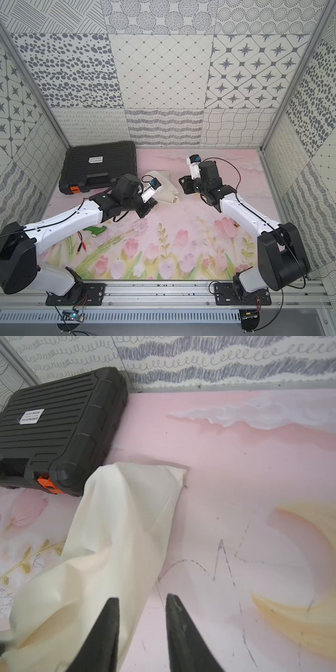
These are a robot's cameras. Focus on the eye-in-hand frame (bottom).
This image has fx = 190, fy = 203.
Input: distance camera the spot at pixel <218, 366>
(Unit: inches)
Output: 15.0 inches
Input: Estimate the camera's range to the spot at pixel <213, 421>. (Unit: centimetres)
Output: 35.8 centimetres
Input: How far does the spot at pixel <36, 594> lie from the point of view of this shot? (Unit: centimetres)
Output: 17.1 centimetres
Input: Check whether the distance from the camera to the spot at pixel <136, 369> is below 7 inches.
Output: nope
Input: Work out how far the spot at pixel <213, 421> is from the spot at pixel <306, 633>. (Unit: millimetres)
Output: 305 millimetres
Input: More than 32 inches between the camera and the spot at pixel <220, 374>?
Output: nope
